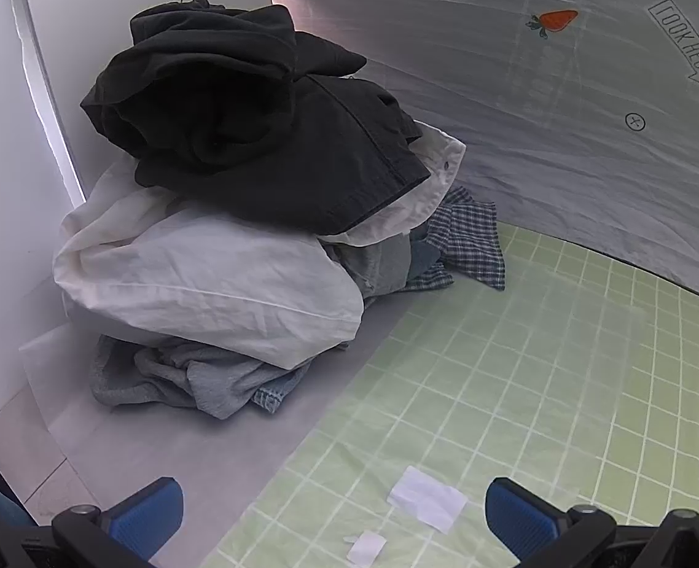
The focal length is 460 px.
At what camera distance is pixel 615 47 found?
1.528 ft

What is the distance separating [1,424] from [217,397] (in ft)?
1.019

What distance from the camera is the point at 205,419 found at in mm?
412

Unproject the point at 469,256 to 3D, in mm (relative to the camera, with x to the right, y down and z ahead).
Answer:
(152, -38, 569)

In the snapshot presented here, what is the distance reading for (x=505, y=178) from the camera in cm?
69.0

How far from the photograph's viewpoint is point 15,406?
43.8cm

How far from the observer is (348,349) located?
481mm

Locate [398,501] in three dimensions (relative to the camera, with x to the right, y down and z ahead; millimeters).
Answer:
(41, 172, 333)

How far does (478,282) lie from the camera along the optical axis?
570 millimetres

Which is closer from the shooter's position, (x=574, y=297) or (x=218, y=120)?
(x=218, y=120)

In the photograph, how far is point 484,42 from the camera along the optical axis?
0.572 meters

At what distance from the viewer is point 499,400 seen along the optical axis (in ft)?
1.354

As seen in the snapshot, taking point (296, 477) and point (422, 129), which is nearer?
point (296, 477)

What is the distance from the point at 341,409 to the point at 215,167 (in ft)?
0.825

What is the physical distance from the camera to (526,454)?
0.359 m

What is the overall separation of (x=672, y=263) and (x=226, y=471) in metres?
0.659

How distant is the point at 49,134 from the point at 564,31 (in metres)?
0.655

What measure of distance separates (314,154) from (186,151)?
116mm

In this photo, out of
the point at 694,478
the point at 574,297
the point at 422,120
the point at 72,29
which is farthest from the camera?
the point at 422,120

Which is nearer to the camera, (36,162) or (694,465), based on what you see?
(694,465)

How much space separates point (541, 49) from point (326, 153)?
384mm

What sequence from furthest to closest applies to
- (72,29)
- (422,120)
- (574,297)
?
(422,120), (574,297), (72,29)

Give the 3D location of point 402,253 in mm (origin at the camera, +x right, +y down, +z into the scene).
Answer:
(59, -35, 513)
